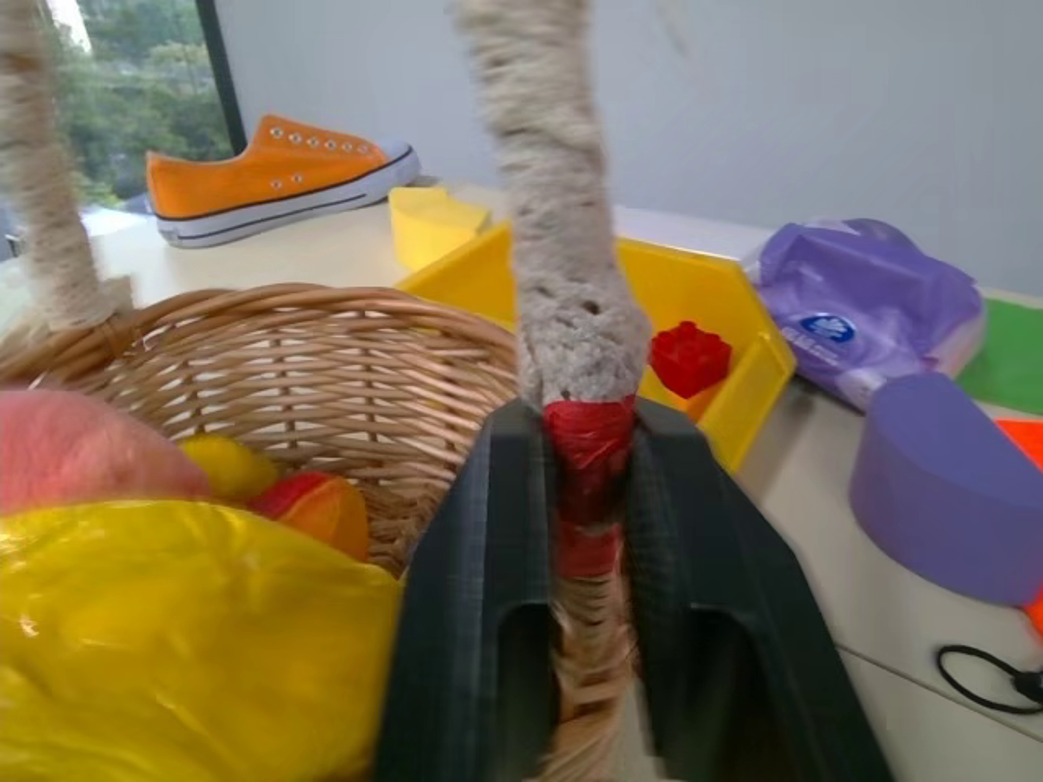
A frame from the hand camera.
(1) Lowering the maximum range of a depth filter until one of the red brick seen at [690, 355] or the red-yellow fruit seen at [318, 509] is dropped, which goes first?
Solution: the red brick
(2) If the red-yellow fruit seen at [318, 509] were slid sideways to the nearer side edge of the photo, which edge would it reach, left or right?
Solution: left
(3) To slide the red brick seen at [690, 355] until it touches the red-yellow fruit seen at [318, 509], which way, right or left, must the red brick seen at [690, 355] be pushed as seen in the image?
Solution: left
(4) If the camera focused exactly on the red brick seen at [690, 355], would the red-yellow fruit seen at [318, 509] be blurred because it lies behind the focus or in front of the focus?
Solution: in front of the focus
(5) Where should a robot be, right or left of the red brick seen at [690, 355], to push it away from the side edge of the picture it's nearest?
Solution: right
